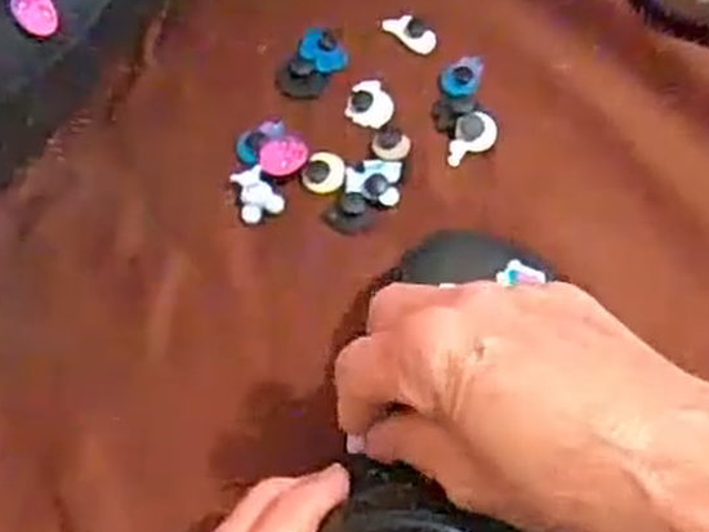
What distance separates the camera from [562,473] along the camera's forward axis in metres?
0.26

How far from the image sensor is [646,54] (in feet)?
1.69

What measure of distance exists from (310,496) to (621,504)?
0.11 m

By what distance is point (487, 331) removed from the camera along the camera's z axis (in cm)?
27.9

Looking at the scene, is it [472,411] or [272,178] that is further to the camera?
[272,178]

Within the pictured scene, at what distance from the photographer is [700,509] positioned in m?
0.25

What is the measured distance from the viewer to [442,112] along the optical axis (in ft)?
1.63

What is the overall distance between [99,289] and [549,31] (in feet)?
0.87

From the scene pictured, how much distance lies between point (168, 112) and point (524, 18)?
195 mm

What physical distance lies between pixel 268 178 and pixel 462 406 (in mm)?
227

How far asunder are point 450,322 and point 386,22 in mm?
280

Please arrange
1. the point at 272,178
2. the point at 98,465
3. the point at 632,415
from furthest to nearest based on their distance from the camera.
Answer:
1. the point at 272,178
2. the point at 98,465
3. the point at 632,415

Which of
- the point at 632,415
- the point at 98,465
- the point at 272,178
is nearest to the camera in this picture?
the point at 632,415

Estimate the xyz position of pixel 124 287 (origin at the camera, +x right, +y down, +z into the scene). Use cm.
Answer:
(-10.6, 1.0, 46.3)

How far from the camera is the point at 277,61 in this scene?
51.1 cm

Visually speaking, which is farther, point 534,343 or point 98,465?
point 98,465

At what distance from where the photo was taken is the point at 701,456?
0.25 meters

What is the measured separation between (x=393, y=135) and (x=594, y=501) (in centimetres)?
26.4

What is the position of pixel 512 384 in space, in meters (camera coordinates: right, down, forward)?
(0.043, 0.032, 0.271)

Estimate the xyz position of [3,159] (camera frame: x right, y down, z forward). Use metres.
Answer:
(-0.168, -0.052, 0.479)

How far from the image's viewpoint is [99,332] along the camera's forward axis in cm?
45.2

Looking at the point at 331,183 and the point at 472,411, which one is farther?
the point at 331,183

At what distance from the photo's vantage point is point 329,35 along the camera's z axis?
1.692 ft
